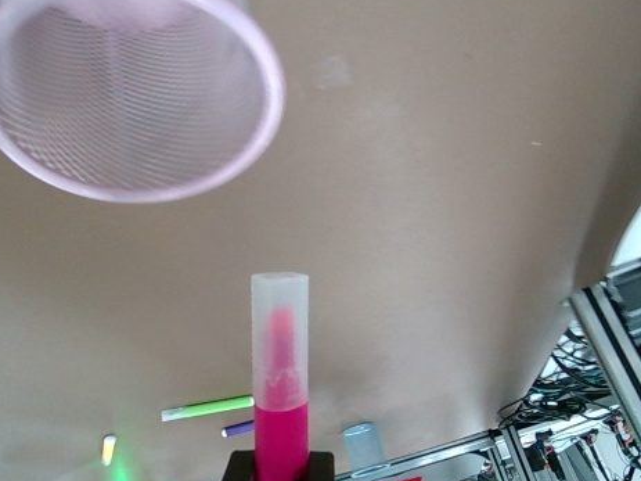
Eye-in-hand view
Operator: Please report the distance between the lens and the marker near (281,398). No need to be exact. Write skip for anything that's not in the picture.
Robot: 141 mm
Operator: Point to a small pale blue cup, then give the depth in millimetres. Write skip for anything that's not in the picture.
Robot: (362,447), 1292 mm
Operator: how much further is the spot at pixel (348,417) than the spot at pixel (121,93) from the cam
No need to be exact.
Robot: 868 mm
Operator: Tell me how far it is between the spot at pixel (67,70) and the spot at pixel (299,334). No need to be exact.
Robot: 146 mm
